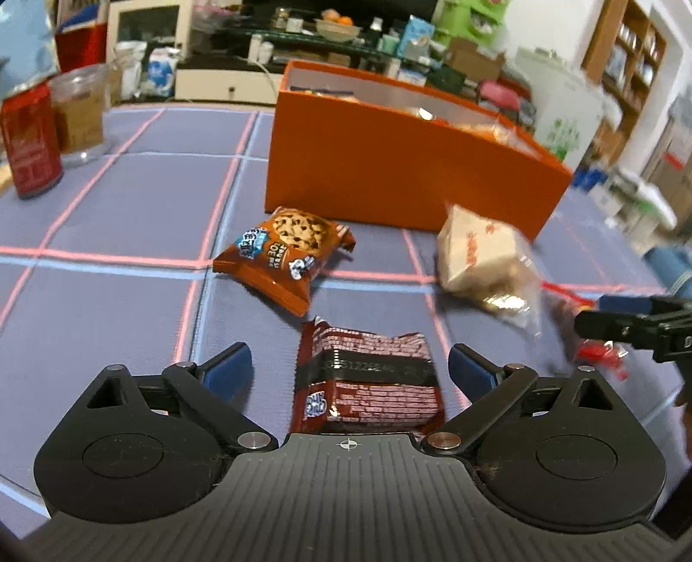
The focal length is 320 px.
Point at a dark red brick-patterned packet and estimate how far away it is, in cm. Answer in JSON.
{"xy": [366, 381], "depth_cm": 13.9}
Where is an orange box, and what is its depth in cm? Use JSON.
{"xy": [389, 182], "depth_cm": 24.8}
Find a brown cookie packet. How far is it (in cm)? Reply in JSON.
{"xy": [281, 255], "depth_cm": 18.2}
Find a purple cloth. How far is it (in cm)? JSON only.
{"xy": [130, 208], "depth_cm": 22.3}
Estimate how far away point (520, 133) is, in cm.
33.7
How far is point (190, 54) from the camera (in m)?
1.178
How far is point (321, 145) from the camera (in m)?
0.220
